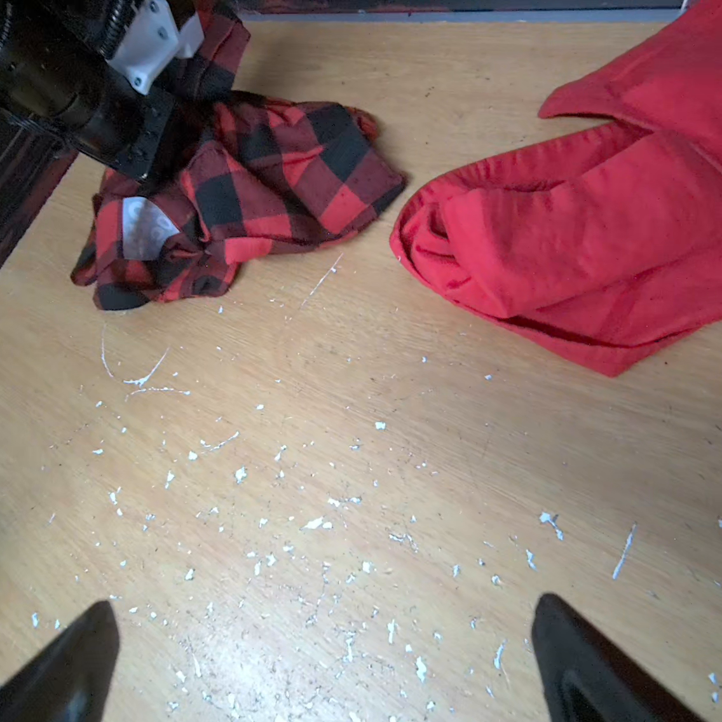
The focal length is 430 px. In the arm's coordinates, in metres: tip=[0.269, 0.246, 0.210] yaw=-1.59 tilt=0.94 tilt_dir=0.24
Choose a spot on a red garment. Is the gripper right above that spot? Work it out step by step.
Red garment: at (611, 236)
Where the gripper would land: (416, 593)
Offset right in the picture ≈ 0.134 m
Offset up in the picture ≈ 0.171 m
Picture right, in the arm's axes = (cos(yaw), sin(yaw)) = (cos(-1.59), sin(-1.59)) = (-0.019, -1.000)
Picture up, in the arm's axes = (-sin(yaw), cos(yaw)) = (1.000, -0.019)
Move = offset right × picture right + offset up × picture up = 0.134 × (-0.019, -1.000) + 0.171 × (1.000, -0.019) = (0.168, -0.137) m
New position = tip + move = (0.269, 0.246) + (0.168, -0.137) = (0.437, 0.109) m
Length of the move = √(0.168² + (-0.137)²) = 0.217 m
Lined up (within 0.02 m)? 0.217 ≥ 0.02, so no
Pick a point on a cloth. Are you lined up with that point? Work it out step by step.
Cloth: at (285, 181)
Where the gripper would land: (416, 593)
Offset right in the picture ≈ -0.078 m
Offset up in the picture ≈ 0.313 m
Picture right, in the arm's axes = (cos(yaw), sin(yaw)) = (cos(-1.59), sin(-1.59)) = (-0.019, -1.000)
Picture up, in the arm's axes = (-sin(yaw), cos(yaw)) = (1.000, -0.019)
Move = offset right × picture right + offset up × picture up = -0.078 × (-0.019, -1.000) + 0.313 × (1.000, -0.019) = (0.314, 0.072) m
New position = tip + move = (0.269, 0.246) + (0.314, 0.072) = (0.583, 0.318) m
Length of the move = √(0.314² + 0.072²) = 0.322 m
Lined up (within 0.02 m)? 0.322 ≥ 0.02, so no
